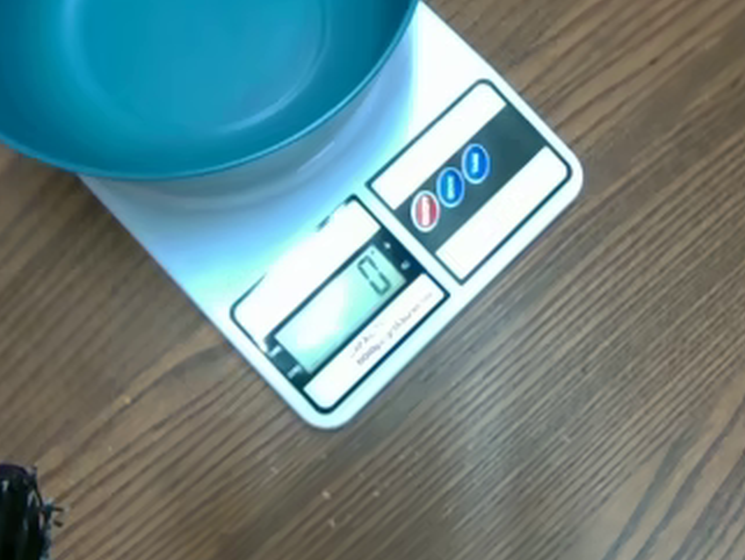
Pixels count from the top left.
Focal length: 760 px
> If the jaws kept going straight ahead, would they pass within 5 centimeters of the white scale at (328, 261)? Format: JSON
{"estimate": false}
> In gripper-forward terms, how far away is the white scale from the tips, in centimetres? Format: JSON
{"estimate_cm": 19.2}
